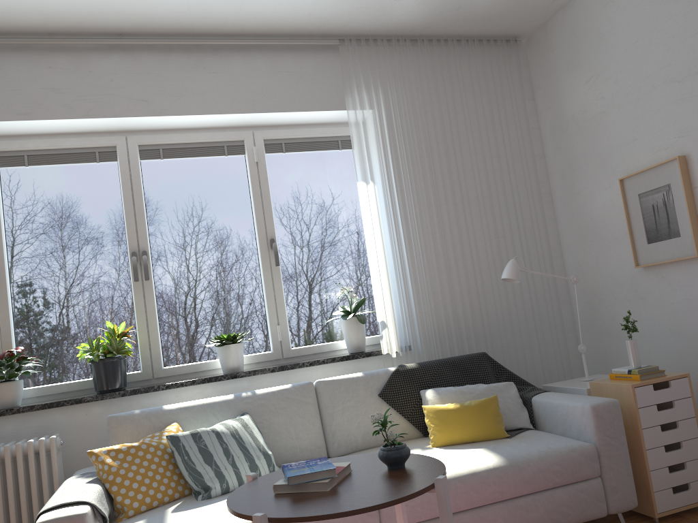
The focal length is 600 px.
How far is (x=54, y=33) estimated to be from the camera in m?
3.30

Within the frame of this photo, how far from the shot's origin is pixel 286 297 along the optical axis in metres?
3.80

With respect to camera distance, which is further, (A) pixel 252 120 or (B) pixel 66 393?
(A) pixel 252 120

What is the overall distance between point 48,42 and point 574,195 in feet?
10.7

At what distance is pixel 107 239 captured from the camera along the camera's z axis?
11.6 feet

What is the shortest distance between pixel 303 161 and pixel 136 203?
1077 mm

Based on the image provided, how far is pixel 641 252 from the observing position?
3.38 m

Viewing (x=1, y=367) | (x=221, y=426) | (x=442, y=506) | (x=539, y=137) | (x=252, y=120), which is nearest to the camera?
(x=442, y=506)

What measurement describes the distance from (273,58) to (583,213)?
2180 mm

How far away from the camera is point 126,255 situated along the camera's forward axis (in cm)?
356

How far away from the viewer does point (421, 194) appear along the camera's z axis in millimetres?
3807

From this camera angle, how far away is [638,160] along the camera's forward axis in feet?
11.1

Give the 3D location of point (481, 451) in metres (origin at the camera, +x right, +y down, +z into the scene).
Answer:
(0.60, 0.81, 2.73)

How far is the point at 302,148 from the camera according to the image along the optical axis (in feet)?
12.9

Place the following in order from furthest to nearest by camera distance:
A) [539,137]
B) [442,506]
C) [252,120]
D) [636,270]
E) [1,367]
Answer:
[539,137]
[252,120]
[636,270]
[1,367]
[442,506]

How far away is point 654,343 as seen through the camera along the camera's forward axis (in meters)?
3.43

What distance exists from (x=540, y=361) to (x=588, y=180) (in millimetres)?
1185

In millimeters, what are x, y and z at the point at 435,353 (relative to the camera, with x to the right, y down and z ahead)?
(523, 492, 3666)

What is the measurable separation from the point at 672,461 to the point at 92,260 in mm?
3225

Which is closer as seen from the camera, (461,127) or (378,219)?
(378,219)

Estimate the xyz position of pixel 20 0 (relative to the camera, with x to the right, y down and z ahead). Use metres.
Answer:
(-1.61, -1.33, 2.96)

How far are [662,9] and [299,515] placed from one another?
311cm

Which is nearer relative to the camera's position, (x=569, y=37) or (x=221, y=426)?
(x=221, y=426)
